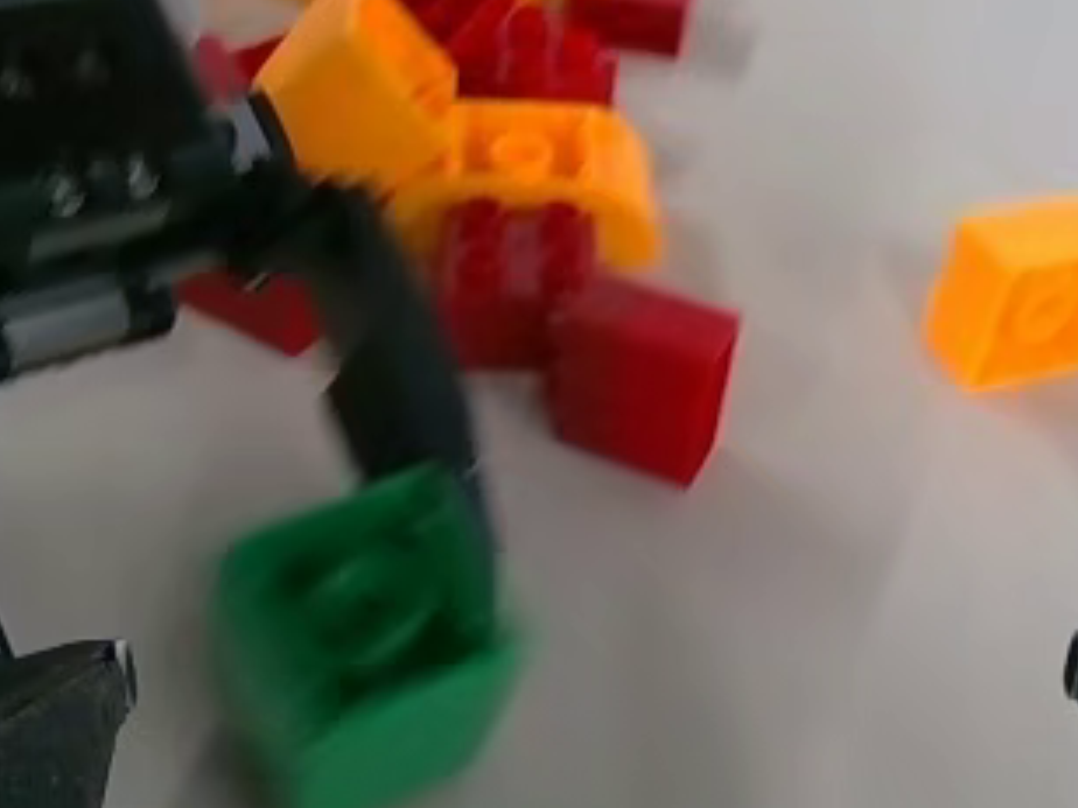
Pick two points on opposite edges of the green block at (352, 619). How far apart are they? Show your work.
Real size ~ 4.5 cm
Endpoints: (311, 513), (420, 790)
Size in the image = sqrt((420 - 311)**2 + (790 - 513)**2) = 298 px
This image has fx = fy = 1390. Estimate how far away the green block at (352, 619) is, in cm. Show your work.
Depth = focal length * real size / size in the image = 1390 * 4.5 / 298 = 21.0 cm
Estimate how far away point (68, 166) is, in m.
0.171
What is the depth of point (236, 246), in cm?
21.0
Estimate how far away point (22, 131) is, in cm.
16.8
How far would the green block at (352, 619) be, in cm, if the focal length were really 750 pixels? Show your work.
Depth = focal length * real size / size in the image = 750 * 4.5 / 298 = 11.3 cm
